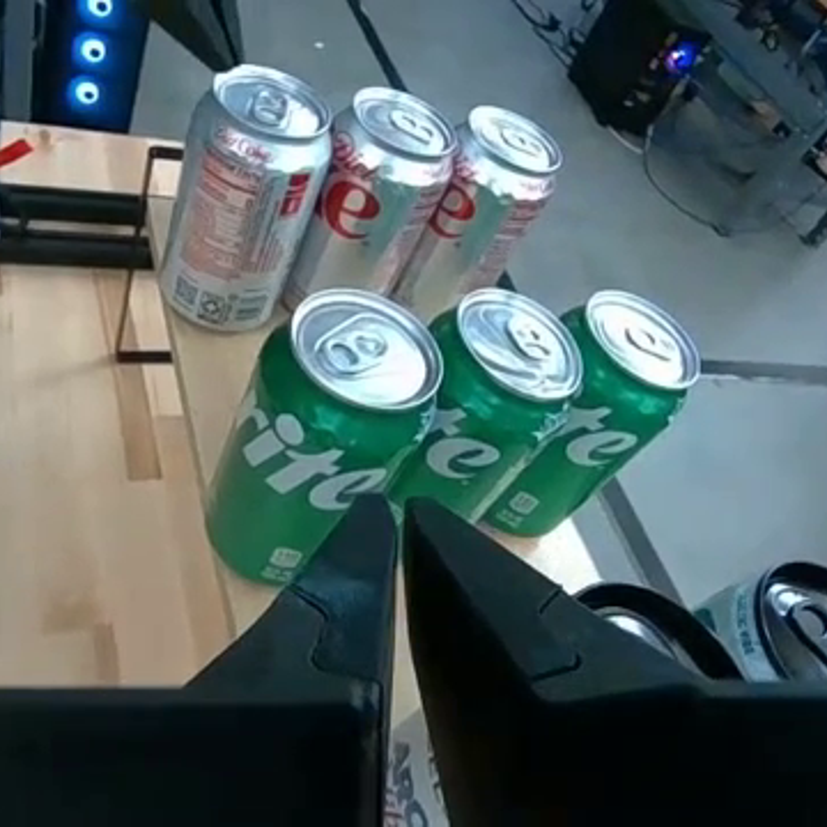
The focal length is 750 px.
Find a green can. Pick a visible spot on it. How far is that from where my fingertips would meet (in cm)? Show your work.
Where the fingertips would meet: pixel (414, 531), depth ≈ 10.9 cm
Green can: pixel (334, 416), depth ≈ 23.9 cm
Forward = object depth − fingertip depth = 23.9 − 10.9 = 13.0 cm
Right of the fingertips ≈ -1.3 cm
Down from the fingertips ≈ -1.5 cm
Straight-line distance = √(forward² + right² + down²) = √(13.0² + (-1.3)² + (-1.5)²) = 13.2 cm
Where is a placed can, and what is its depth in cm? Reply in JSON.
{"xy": [396, 141], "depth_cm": 34.5}
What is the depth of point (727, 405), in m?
2.204
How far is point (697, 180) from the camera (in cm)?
310.4
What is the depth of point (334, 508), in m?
0.267
